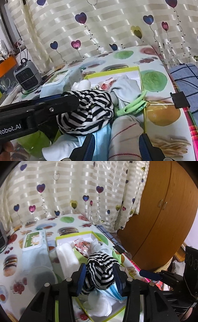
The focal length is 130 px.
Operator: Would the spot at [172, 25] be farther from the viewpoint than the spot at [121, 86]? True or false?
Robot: true
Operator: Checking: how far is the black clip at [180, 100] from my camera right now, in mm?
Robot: 219
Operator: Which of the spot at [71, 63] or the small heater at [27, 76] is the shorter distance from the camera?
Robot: small heater at [27, 76]
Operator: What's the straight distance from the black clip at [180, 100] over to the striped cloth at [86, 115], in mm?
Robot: 192
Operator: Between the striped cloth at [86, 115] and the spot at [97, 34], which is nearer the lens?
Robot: striped cloth at [86, 115]
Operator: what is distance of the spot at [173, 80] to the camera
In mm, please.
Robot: 286
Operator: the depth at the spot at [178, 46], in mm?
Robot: 557
